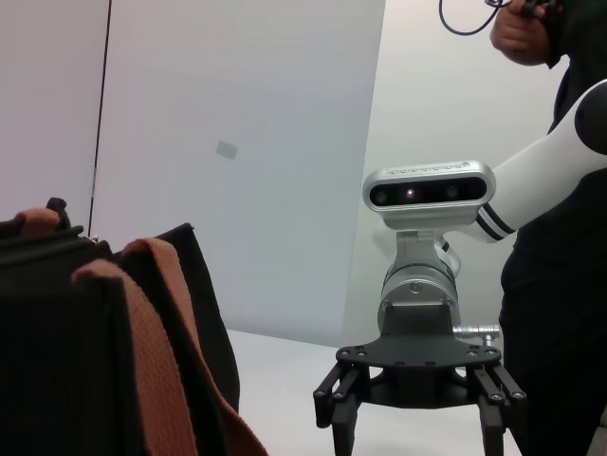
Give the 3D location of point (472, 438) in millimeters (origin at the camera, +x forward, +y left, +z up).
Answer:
(567, -171, -202)

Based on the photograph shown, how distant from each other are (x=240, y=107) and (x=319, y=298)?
0.317 metres

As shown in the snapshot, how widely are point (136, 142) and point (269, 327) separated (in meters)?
0.357

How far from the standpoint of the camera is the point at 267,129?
882 mm

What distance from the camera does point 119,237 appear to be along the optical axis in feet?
3.030

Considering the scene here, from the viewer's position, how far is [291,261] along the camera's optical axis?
0.895m

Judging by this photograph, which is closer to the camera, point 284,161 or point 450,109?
point 284,161

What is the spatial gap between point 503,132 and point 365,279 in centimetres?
60.4

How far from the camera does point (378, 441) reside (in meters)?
0.537

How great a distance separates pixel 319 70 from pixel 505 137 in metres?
1.063

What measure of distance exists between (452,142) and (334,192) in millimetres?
1010

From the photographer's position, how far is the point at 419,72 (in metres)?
1.771

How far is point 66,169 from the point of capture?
854mm

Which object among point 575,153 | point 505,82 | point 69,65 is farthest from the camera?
point 505,82

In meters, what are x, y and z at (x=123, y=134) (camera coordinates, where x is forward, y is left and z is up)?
(0.912, 0.272, 0.151)

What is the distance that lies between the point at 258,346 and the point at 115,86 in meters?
0.458

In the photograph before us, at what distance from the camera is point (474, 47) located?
1.743 m

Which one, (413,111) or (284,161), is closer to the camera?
(284,161)

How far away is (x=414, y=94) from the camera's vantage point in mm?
1777

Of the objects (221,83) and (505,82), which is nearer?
(221,83)

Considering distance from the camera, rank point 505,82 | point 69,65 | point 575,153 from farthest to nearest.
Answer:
point 505,82
point 69,65
point 575,153

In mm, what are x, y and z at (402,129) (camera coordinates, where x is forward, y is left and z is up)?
(1790, -326, 312)

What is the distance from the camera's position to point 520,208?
57.0 cm
